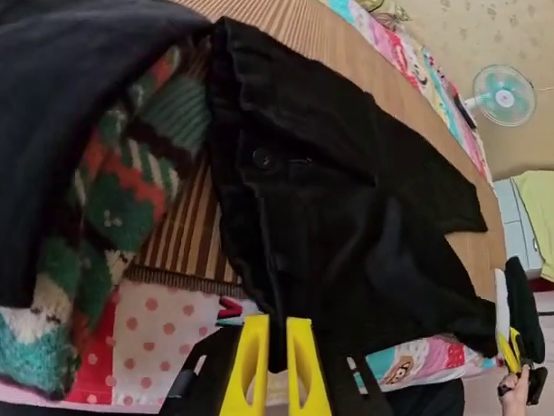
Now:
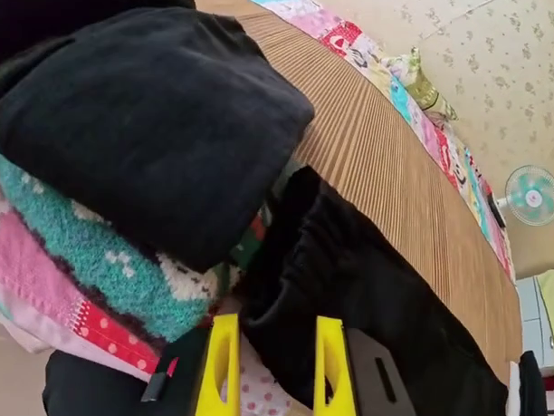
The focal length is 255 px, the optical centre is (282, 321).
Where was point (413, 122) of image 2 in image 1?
[358, 24]
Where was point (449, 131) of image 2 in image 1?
[402, 32]
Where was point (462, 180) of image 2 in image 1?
[423, 81]
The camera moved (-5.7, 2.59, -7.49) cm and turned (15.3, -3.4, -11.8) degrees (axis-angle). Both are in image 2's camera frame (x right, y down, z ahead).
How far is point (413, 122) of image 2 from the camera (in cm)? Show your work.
In image 1: (358, 24)
Lens distortion: too large to triangulate
Estimated depth ≈ 76.7 cm
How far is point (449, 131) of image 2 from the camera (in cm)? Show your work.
In image 1: (402, 32)
Lens distortion: too large to triangulate
Estimated depth ≈ 109.4 cm
